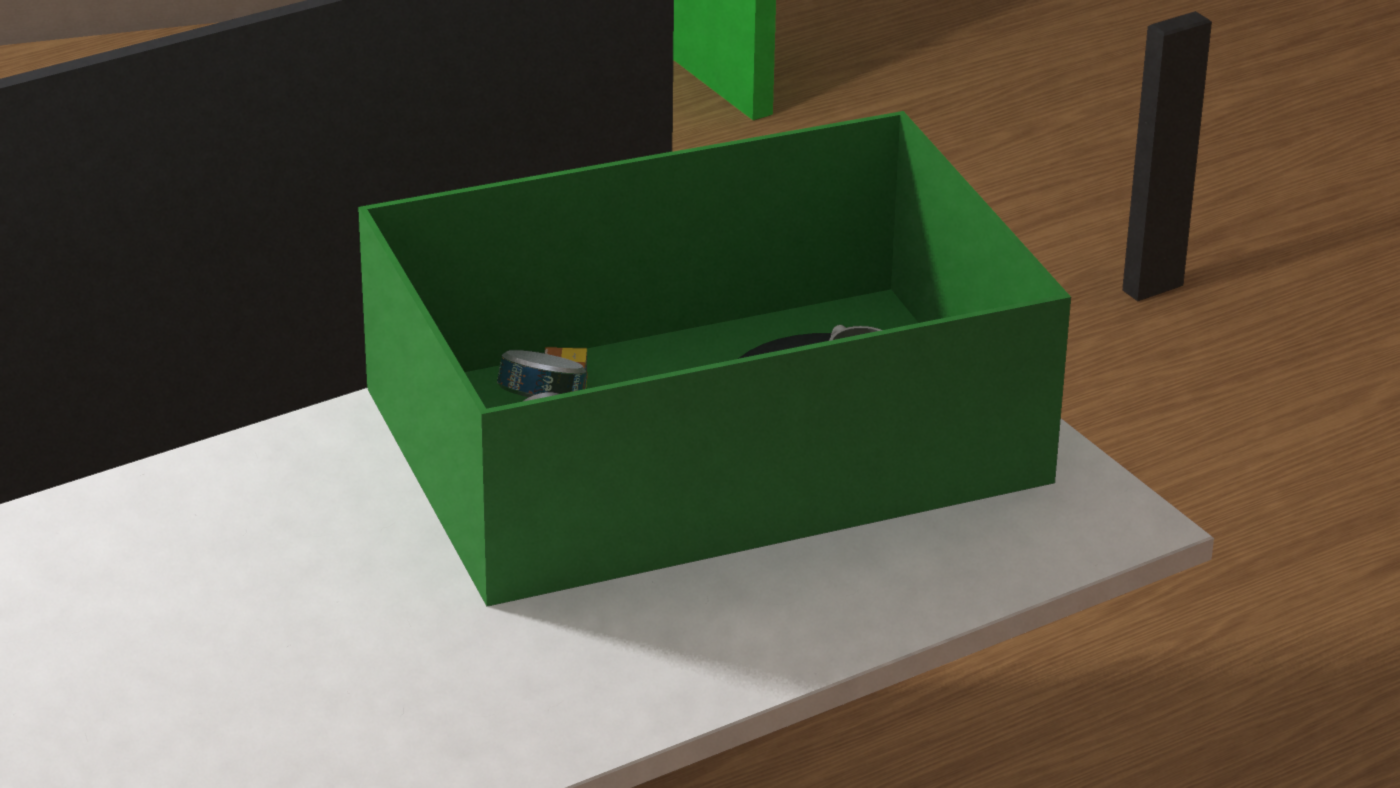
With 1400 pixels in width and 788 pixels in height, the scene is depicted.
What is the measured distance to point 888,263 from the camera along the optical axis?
3658 millimetres

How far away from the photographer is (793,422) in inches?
126.44

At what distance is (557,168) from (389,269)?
0.70 metres

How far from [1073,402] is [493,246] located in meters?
1.91

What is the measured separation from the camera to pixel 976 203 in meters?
3.41

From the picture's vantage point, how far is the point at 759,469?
3.23m

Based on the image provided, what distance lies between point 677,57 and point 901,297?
8.214ft

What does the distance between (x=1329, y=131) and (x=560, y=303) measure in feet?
8.96

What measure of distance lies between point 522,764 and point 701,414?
0.39m

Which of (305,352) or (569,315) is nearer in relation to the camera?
(569,315)

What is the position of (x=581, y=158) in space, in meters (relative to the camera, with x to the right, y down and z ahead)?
(-0.141, -0.280, 3.993)

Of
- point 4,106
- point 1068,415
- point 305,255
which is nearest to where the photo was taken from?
point 4,106

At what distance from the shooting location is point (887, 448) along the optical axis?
3.27m

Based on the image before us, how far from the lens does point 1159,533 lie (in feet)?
10.85

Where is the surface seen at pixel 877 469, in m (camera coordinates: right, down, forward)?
(0.173, 0.074, 3.281)

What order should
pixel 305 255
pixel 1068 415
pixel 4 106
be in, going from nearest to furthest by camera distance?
pixel 4 106, pixel 305 255, pixel 1068 415

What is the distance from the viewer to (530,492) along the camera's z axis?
3140 millimetres

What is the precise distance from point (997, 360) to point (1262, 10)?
3.22 metres

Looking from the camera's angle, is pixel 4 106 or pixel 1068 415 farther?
pixel 1068 415

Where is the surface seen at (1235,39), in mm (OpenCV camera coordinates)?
(990, -656, 6214)

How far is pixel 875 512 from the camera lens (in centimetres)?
331.0

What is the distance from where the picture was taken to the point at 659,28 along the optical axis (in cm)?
396.2

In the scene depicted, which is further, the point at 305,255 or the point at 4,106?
the point at 305,255
